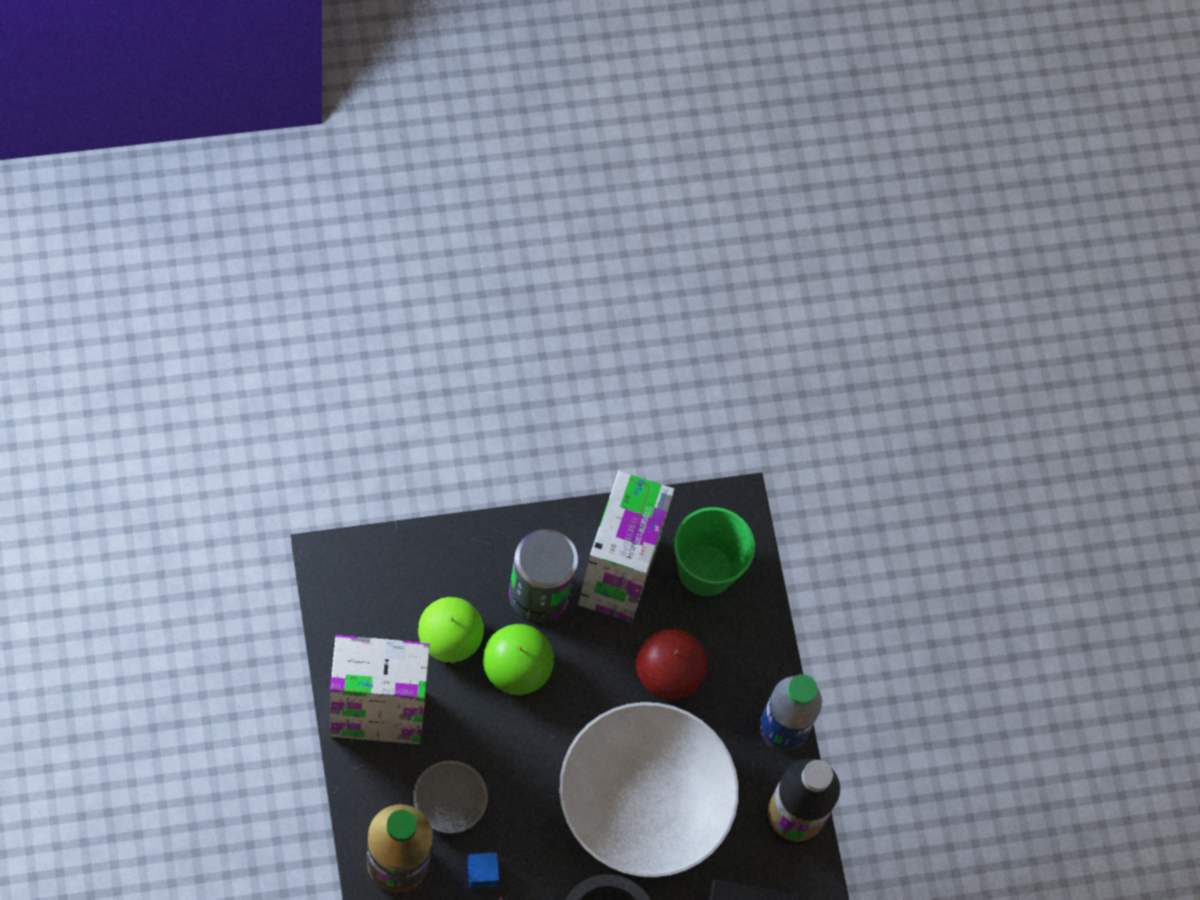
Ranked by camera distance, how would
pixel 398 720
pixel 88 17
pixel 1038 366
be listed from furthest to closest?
pixel 1038 366 > pixel 88 17 > pixel 398 720

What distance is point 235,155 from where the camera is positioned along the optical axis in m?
4.295

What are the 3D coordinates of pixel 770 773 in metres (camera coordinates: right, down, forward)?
(0.183, 0.347, 3.280)

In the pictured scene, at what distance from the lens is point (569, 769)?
322.7 centimetres

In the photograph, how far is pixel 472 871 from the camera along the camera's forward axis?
10.444 feet

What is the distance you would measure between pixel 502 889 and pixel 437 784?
5.17 inches

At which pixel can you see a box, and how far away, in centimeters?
(378,689), 310.4 centimeters

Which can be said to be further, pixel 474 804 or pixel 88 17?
pixel 88 17

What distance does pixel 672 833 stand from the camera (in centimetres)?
324.2

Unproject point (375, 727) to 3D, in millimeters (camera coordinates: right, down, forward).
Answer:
(-235, 291, 3211)

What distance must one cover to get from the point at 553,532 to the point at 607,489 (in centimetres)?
92.8

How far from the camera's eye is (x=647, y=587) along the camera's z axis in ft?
10.980

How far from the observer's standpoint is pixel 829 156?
4374mm

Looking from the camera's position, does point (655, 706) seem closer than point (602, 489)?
Yes

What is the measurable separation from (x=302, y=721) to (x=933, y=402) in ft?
3.217

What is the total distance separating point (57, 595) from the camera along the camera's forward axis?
158.85 inches

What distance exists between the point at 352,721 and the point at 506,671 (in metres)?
0.171

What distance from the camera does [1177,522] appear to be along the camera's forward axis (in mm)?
4209
